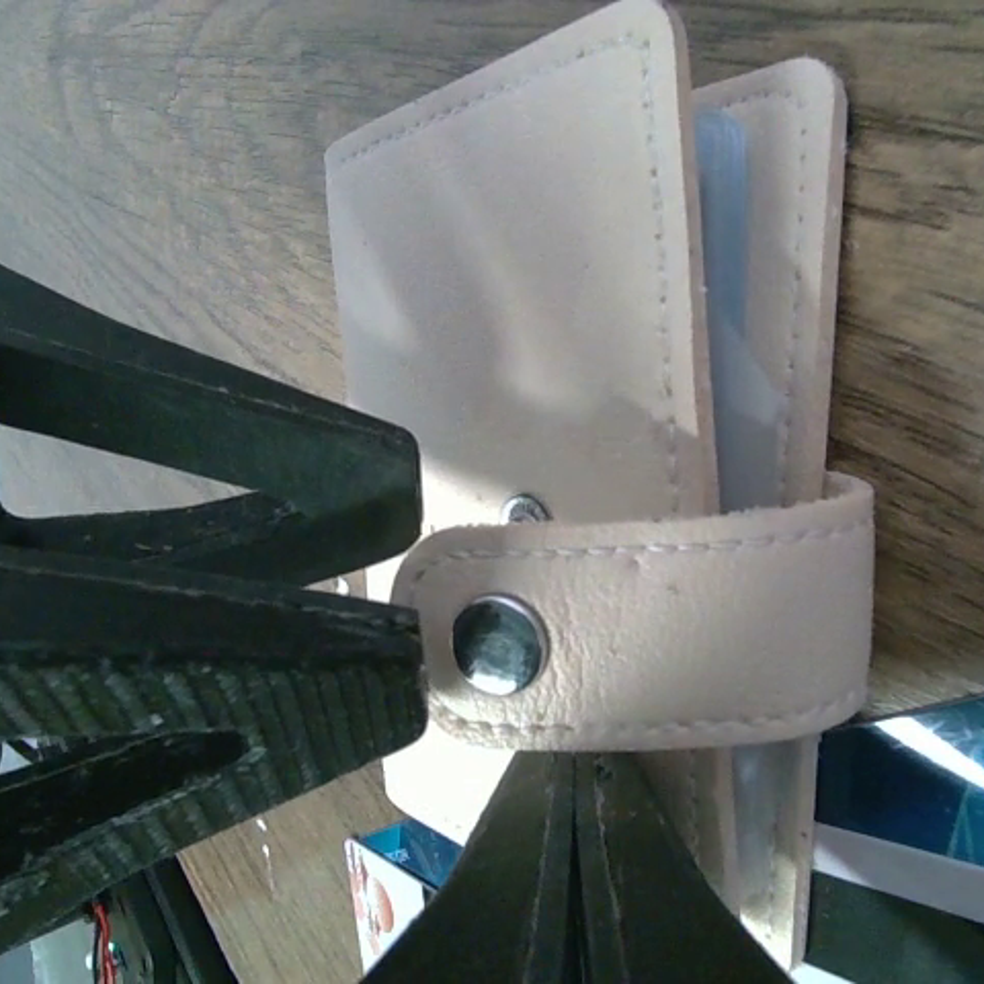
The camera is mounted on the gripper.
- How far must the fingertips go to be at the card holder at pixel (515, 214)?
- 66 mm
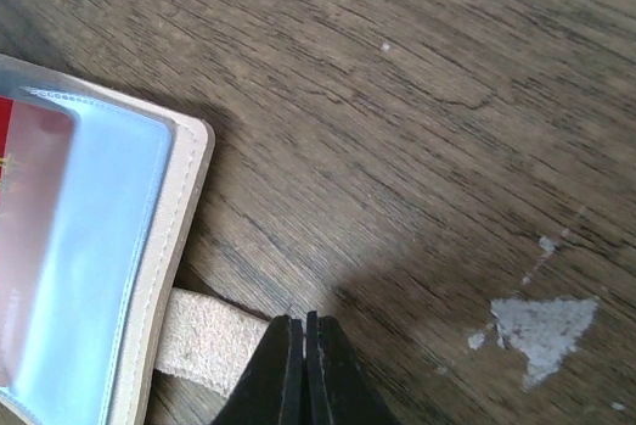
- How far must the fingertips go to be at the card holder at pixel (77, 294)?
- 66 mm
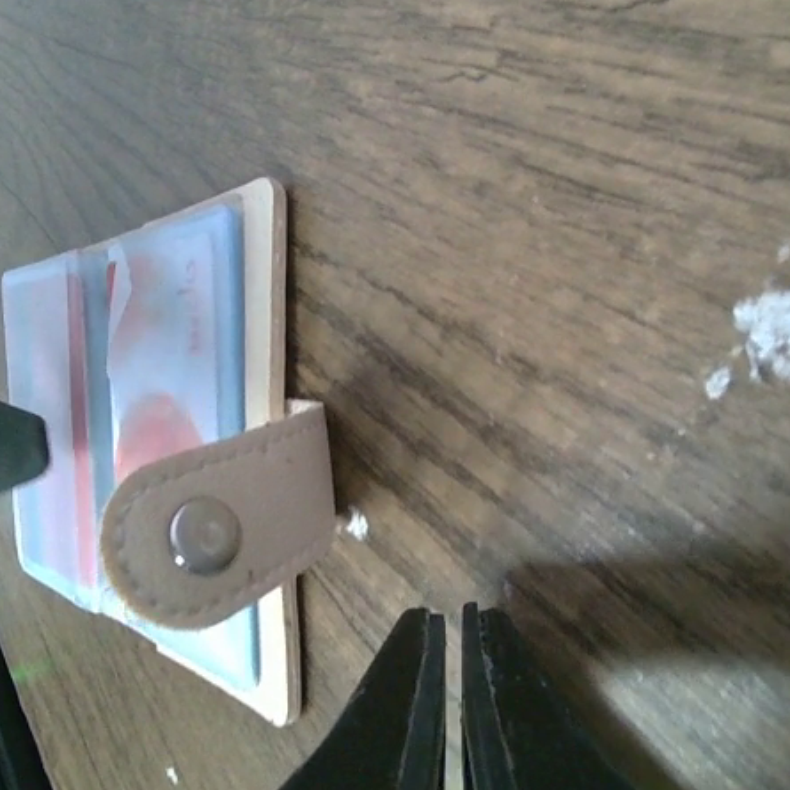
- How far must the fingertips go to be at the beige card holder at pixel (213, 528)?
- 36 mm
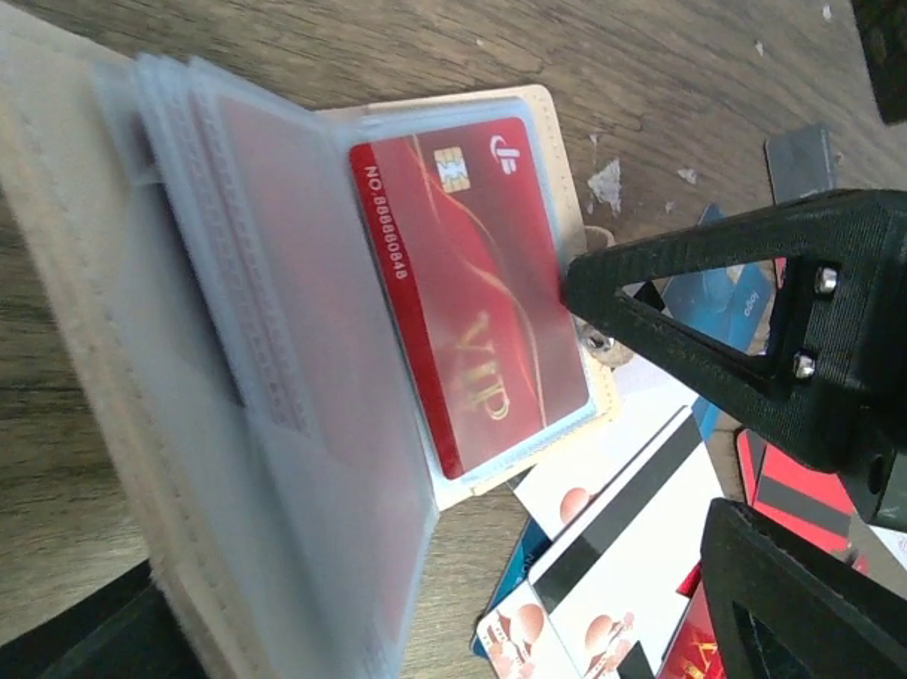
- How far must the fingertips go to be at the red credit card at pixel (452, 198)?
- 85 mm
